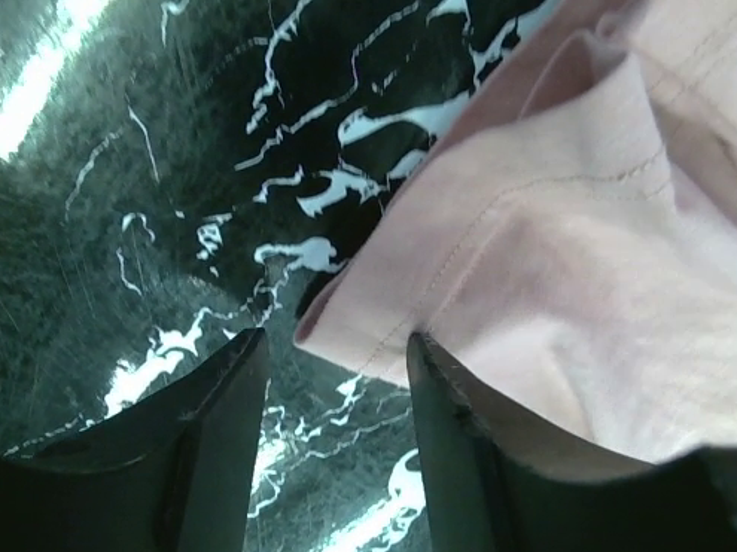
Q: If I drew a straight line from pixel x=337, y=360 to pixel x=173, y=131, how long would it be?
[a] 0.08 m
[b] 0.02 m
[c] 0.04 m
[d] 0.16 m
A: a
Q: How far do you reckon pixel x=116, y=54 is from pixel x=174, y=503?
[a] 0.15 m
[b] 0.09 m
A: b
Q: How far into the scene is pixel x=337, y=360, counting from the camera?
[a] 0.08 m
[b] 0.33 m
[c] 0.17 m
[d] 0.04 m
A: c
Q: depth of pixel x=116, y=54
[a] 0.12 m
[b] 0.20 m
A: a
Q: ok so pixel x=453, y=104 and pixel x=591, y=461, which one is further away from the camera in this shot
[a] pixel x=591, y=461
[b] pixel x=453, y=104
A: b
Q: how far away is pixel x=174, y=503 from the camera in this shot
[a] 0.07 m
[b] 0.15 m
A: a
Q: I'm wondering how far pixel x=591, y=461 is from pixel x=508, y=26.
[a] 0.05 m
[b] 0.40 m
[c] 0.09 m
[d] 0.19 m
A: c
